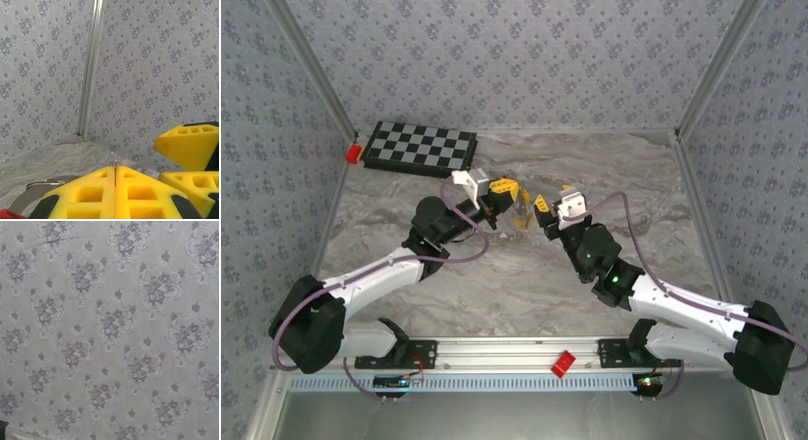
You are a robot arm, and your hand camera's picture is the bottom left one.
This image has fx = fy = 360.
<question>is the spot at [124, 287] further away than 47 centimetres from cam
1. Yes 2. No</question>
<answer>1</answer>
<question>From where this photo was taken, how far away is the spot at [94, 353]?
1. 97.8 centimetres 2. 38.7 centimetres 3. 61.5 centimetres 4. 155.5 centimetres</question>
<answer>3</answer>
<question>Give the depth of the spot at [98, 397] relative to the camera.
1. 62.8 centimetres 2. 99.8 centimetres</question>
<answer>1</answer>
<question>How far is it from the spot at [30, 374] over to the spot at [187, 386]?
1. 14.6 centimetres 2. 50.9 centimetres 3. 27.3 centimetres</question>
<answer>3</answer>
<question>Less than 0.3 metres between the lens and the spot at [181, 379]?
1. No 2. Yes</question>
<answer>1</answer>
